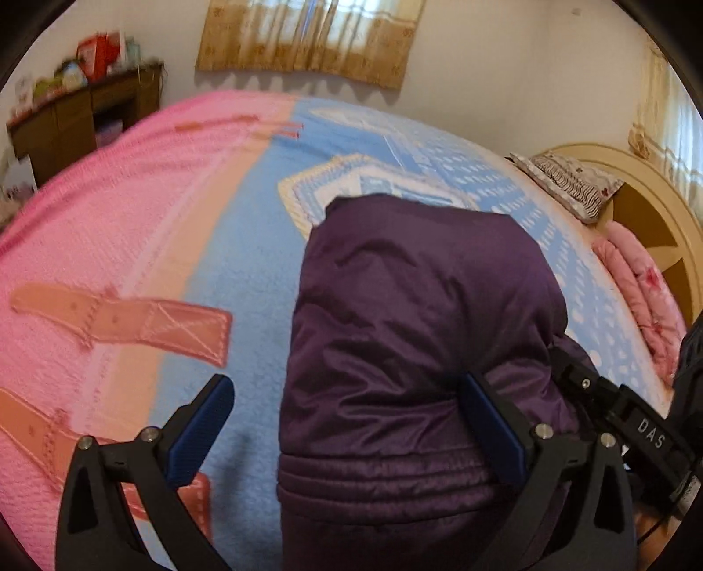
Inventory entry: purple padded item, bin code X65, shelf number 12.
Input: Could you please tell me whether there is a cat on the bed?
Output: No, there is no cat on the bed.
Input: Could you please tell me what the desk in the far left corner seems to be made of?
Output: The desk seems to be made of wood.
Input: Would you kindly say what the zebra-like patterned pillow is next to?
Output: The patterned pillow is next to the curved headboard of the bed.
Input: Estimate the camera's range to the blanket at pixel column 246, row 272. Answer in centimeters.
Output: 19.6 centimetres
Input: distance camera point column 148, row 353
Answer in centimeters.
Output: 13.8 centimetres
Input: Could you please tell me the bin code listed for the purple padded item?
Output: The bin code listed is X65.
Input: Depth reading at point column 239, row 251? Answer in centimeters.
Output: 20.8 centimetres
